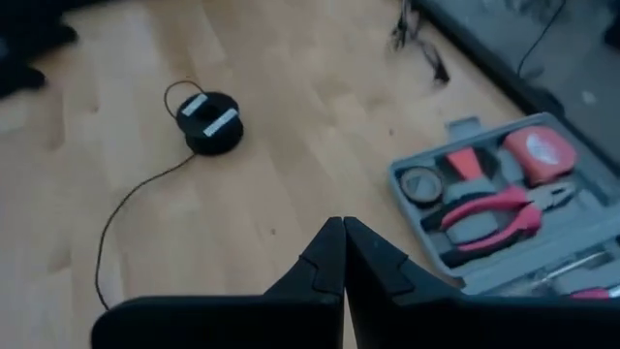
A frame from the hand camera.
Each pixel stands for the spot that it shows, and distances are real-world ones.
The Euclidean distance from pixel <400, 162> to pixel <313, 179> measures 3.6 inches.
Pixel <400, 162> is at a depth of 12.5 inches.
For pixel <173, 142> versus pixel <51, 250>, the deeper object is pixel <173, 142>.
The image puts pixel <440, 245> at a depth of 11.1 inches.
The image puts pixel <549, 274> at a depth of 10.4 inches.
